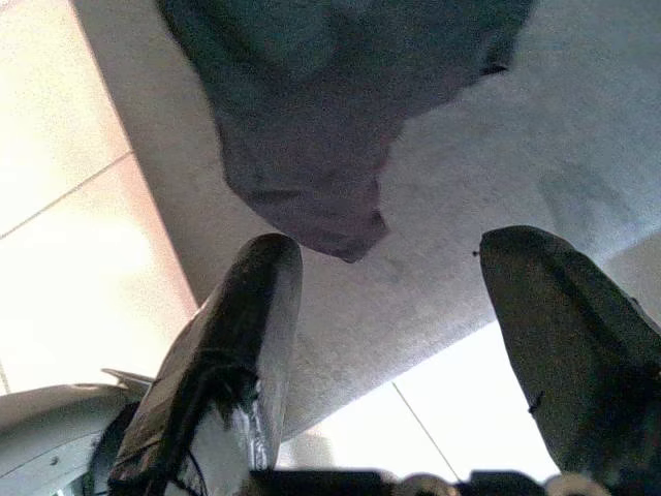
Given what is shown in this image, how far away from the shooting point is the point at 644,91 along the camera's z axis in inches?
12.63

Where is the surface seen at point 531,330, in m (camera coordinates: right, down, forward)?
(0.038, 0.016, 0.079)

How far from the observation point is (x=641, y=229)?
311 mm

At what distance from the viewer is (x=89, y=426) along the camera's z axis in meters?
0.301

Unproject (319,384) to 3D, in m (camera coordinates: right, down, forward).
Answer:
(-0.009, 0.105, 0.311)

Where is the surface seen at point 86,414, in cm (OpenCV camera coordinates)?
(-18.0, 12.5, 30.1)

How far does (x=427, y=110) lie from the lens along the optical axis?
0.334 meters

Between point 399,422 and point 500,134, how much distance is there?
20.39 inches

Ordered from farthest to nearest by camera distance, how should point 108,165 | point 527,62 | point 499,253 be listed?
point 108,165
point 527,62
point 499,253

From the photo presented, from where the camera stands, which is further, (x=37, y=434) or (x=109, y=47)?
(x=109, y=47)

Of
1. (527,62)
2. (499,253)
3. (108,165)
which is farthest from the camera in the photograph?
(108,165)

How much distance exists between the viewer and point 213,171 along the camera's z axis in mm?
351

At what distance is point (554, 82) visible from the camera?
12.91 inches

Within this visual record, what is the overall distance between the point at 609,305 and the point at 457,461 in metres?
0.683

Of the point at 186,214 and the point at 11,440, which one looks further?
the point at 186,214

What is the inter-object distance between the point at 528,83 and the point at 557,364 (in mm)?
321

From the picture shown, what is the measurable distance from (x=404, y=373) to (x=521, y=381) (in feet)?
0.782

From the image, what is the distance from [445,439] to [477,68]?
556 mm

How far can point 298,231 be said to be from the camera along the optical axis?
0.317 m

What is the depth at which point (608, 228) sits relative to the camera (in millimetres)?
303

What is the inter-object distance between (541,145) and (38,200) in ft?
2.931

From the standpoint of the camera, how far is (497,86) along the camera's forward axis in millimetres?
331
